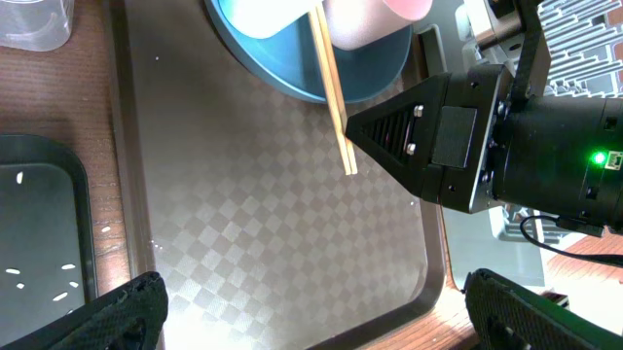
Along the direction of approach, how far does the black tray at <46, 233> lie ahead of the tips?
(A) 18 mm
(B) 80 mm
(C) 38 mm
(D) 171 mm
=> (B)
How far should the hand move laterally to line up with the black tray at <46, 233>?
(A) left: 159 mm
(B) right: 159 mm
=> (A)
